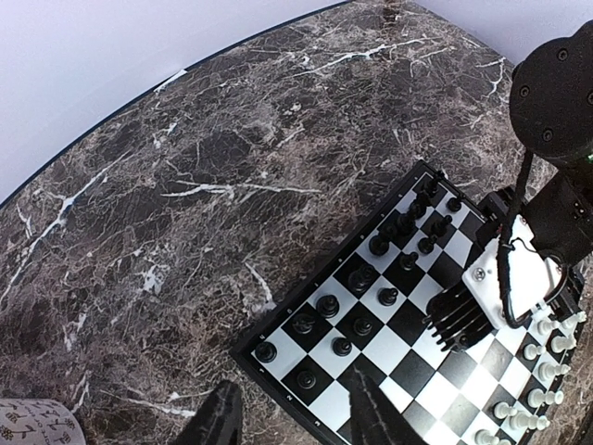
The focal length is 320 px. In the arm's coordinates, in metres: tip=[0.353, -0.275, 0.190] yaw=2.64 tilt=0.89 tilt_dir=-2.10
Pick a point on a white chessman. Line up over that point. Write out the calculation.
White chessman: at (548, 371)
Going straight down, the gripper lands at: (288, 382)
Error right in the picture: about 0.258 m
Error up in the picture: about -0.026 m (measured in the arm's xy plane; from this camera angle, the point appears above the landing spot)
Picture right, in the arm's axes = (cos(yaw), sin(yaw)) = (cos(2.64), sin(2.64)) = (-0.877, 0.481)
Picture up, in the arm's axes = (-sin(yaw), cos(yaw)) = (-0.481, -0.877)
Move = error right * picture right + error up * picture up = 0.258 * (-0.877, 0.481) + (-0.026) * (-0.481, -0.877) = (-0.214, 0.147) m
Target = tip + move = (0.353, -0.275) + (-0.214, 0.147) = (0.139, -0.128) m
Distance to move = sqrt((-0.214)^2 + 0.147^2) = 0.260 m
Lined up already (within 0.02 m)? 0.260 >= 0.02, so no
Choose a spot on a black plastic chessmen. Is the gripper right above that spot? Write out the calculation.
Black plastic chessmen: at (328, 306)
Going straight down, the gripper lands at: (288, 382)
Error right in the picture: about 0.034 m
Error up in the picture: about 0.063 m
Picture right, in the arm's axes = (cos(yaw), sin(yaw)) = (cos(2.64), sin(2.64)) = (-0.877, 0.481)
Picture up, in the arm's axes = (-sin(yaw), cos(yaw)) = (-0.481, -0.877)
Move = error right * picture right + error up * picture up = 0.034 * (-0.877, 0.481) + 0.063 * (-0.481, -0.877) = (-0.060, -0.039) m
Target = tip + move = (0.353, -0.275) + (-0.060, -0.039) = (0.293, -0.314) m
Distance to move = sqrt((-0.060)^2 + (-0.039)^2) = 0.072 m
Lined up (within 0.02 m)? 0.072 >= 0.02, so no
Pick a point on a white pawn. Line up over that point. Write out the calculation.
White pawn: at (503, 412)
Going straight down, the gripper lands at: (288, 382)
Error right in the picture: about 0.198 m
Error up in the picture: about -0.052 m
Picture right, in the arm's axes = (cos(yaw), sin(yaw)) = (cos(2.64), sin(2.64)) = (-0.877, 0.481)
Picture up, in the arm's axes = (-sin(yaw), cos(yaw)) = (-0.481, -0.877)
Move = error right * picture right + error up * picture up = 0.198 * (-0.877, 0.481) + (-0.052) * (-0.481, -0.877) = (-0.149, 0.141) m
Target = tip + move = (0.353, -0.275) + (-0.149, 0.141) = (0.204, -0.134) m
Distance to move = sqrt((-0.149)^2 + 0.141^2) = 0.205 m
Lined up already (within 0.02 m)? 0.205 >= 0.02, so no
